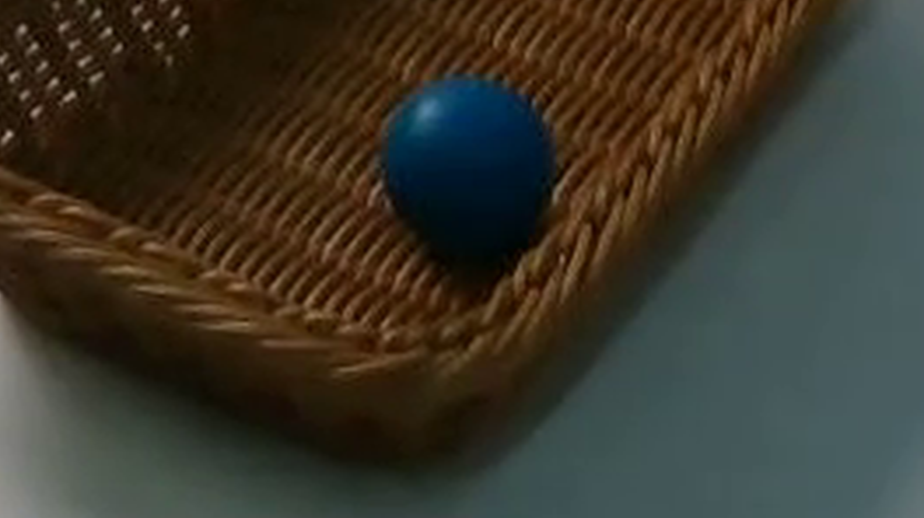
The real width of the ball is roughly 44 mm.
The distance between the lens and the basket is 482 mm.
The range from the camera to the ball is 535 mm.
